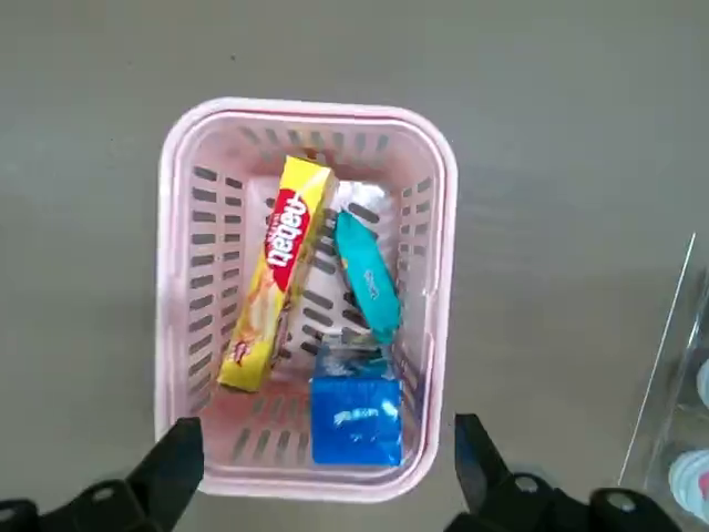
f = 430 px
### Need the vertical delta between the gripper's pointing axis and the slim teal packet at (368, 276) in gripper coordinates. I need it in cm. Reply in plain English.
Moving 1.8cm up aligns it.

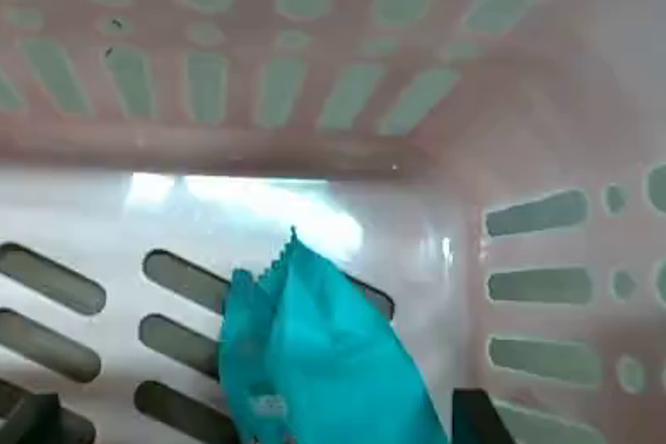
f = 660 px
### Need the vertical delta between the gripper's pointing axis and the basket at (480, 21) in gripper coordinates. I need it in cm. Reply in plain English.
Moving 8.4cm up aligns it.

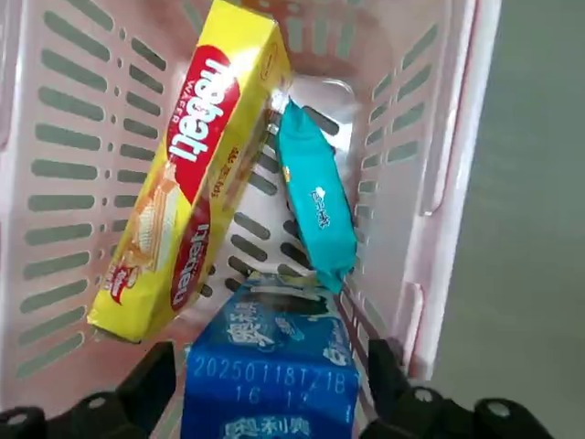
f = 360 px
### Need the vertical delta between the gripper's pointing axis and the yellow snack at (189, 196) in gripper coordinates. I need it in cm. Reply in plain English.
Moving 6.3cm up aligns it.

